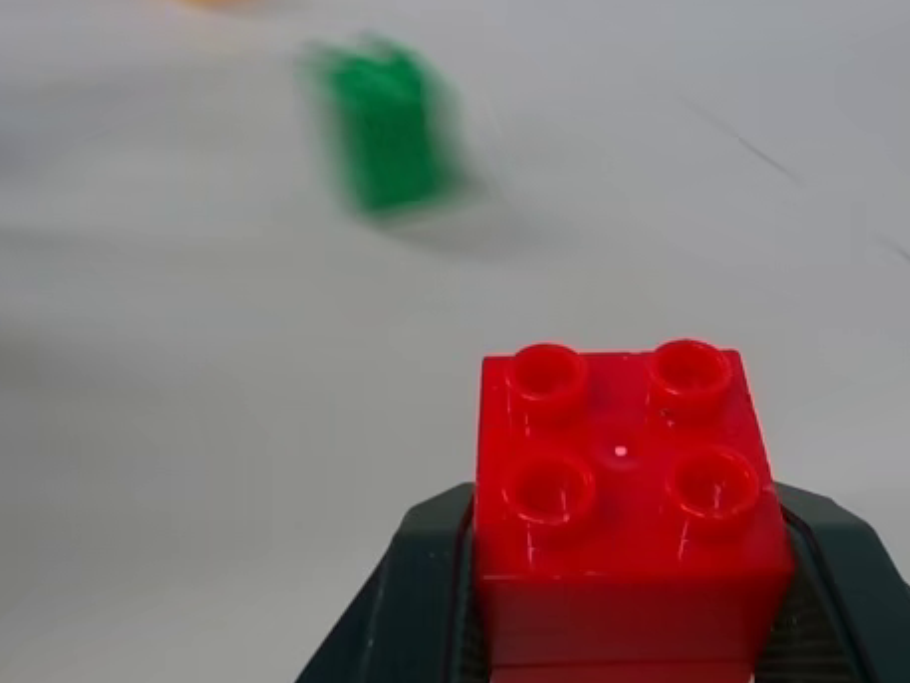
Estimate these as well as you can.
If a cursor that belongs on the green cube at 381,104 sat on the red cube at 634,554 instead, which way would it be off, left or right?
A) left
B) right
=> B) right
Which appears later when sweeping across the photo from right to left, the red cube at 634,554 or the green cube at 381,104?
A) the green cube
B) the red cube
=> A) the green cube
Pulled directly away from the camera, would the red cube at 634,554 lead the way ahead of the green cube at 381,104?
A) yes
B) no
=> B) no
